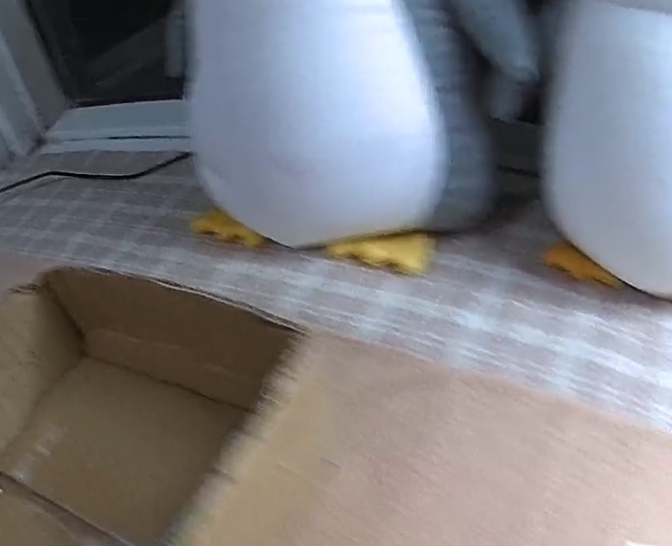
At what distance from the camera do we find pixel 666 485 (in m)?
0.205

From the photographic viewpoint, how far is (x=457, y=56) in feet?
0.942

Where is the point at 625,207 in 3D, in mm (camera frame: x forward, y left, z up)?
(256, -129, 37)

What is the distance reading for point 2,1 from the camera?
0.500 m

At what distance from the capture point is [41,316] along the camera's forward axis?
0.930 ft

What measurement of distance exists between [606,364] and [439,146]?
0.131 metres

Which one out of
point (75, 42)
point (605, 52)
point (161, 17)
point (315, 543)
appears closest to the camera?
point (315, 543)

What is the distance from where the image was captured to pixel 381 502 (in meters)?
0.220

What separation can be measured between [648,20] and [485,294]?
0.161 m

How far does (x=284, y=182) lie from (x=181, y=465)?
5.93 inches

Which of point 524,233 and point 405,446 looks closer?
point 405,446

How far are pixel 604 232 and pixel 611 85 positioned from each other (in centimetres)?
7.3

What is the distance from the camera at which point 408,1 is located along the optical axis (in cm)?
26.6

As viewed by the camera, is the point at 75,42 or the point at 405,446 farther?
the point at 75,42

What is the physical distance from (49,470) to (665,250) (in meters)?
0.305

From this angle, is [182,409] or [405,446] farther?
[182,409]

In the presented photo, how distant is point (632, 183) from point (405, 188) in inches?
4.36

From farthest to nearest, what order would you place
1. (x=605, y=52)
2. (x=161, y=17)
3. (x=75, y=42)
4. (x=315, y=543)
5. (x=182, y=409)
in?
(x=75, y=42) > (x=161, y=17) > (x=182, y=409) > (x=605, y=52) > (x=315, y=543)

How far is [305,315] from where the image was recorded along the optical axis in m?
0.313

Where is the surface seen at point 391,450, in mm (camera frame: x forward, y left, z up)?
(238, -23, -71)

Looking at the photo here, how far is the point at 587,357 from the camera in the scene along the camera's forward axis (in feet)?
0.868

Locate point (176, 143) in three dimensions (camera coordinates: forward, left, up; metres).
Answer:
(0.508, 0.133, 0.118)

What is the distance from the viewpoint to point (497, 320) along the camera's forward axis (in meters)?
0.290
